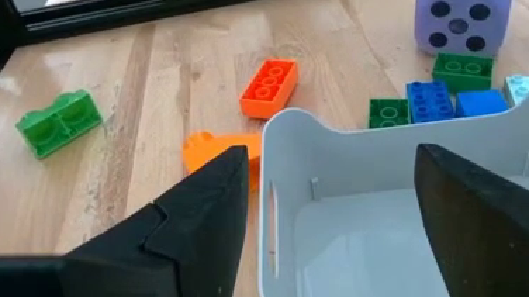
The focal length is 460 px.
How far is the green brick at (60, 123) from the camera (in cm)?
41.4
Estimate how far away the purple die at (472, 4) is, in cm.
37.1
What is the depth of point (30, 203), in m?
0.353
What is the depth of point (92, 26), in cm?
58.3
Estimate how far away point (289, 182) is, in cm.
28.0
